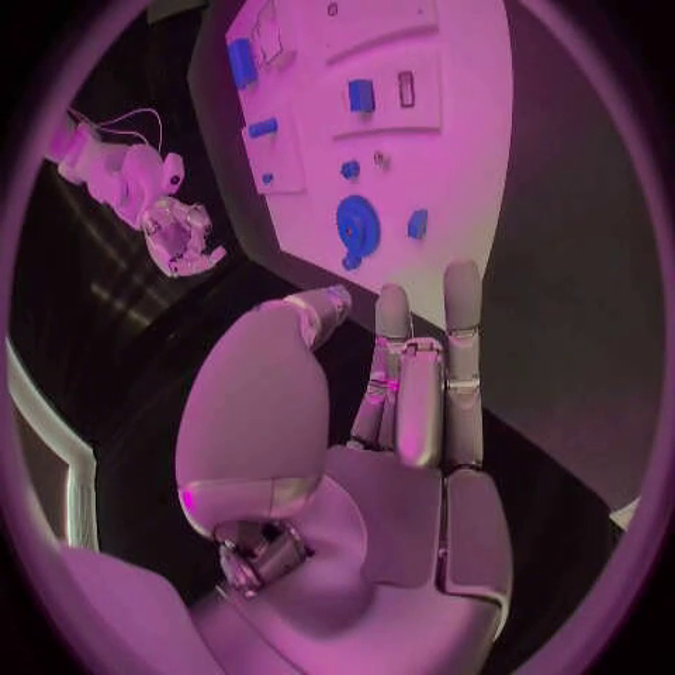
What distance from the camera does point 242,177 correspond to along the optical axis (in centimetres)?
35.4

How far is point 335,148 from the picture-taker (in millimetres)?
172

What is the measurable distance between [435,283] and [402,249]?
4.5 cm

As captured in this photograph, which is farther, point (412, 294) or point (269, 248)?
point (269, 248)

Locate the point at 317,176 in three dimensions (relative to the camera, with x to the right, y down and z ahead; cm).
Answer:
(-3.0, -16.6, 21.4)

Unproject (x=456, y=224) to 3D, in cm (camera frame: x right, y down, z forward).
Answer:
(10.0, -7.7, 13.5)

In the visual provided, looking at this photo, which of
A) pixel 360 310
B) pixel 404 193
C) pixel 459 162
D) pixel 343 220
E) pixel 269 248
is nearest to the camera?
pixel 459 162

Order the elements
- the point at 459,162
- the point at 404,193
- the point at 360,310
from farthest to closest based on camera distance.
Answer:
the point at 360,310 → the point at 404,193 → the point at 459,162

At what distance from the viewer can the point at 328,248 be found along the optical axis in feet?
0.92

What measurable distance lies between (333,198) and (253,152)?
185mm

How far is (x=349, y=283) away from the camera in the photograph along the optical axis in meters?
0.28

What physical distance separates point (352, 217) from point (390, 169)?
0.200 feet

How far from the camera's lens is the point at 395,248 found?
19.5 cm

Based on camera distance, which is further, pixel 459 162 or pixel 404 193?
pixel 404 193

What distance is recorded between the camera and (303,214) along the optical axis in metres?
0.28

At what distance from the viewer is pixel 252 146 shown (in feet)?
0.81

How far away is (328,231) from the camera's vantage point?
0.856 feet

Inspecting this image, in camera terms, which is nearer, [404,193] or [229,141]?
[404,193]

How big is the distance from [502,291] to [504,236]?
42mm

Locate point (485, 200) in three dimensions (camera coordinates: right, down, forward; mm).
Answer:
(113, -84, 107)

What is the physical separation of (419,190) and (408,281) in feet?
0.28

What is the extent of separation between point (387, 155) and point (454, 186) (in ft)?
0.21

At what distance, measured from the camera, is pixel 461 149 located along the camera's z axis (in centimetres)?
9.8
